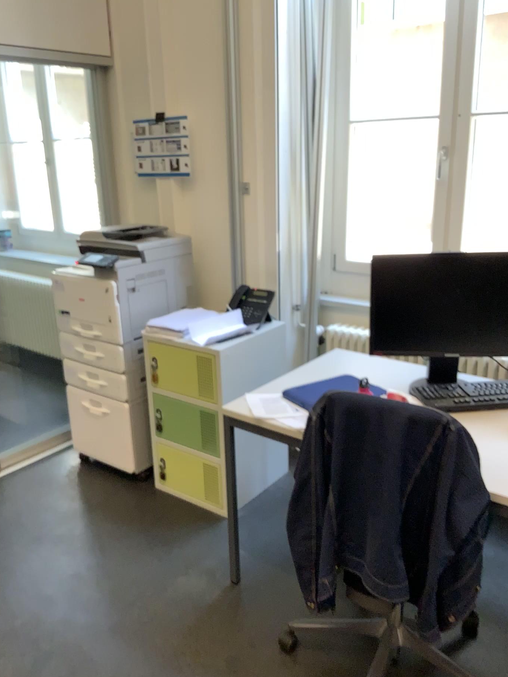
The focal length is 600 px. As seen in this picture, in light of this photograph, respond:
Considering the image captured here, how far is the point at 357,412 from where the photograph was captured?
1.55 meters

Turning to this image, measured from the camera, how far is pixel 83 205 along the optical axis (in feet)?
15.1

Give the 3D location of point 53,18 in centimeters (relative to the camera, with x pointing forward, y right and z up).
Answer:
(296, -100, 159)

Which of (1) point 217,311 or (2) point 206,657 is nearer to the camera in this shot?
(2) point 206,657

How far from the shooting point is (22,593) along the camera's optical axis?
2.28 metres

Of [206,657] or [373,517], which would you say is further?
[206,657]

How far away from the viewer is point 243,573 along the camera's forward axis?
2.35m

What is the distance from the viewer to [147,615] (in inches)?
84.8

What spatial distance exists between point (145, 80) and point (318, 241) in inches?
49.7

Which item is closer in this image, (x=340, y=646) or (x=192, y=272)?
(x=340, y=646)

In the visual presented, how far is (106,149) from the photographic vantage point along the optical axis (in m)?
3.54

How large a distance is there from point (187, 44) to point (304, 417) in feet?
6.63

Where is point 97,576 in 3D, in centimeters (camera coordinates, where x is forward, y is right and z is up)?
(236, -61, -93)

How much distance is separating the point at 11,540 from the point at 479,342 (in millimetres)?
2089

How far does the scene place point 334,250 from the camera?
129 inches

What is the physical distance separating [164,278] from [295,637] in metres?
1.72

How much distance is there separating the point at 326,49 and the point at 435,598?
2549 mm

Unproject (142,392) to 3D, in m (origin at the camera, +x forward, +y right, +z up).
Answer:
(2.95, -0.55, -0.27)

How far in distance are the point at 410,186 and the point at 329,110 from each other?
0.57 m

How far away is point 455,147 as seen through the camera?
274cm

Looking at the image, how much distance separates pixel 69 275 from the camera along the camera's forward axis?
9.33 ft

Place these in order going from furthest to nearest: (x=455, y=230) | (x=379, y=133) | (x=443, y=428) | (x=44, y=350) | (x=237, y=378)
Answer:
1. (x=44, y=350)
2. (x=379, y=133)
3. (x=455, y=230)
4. (x=237, y=378)
5. (x=443, y=428)

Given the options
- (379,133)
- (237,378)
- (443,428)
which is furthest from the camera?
(379,133)
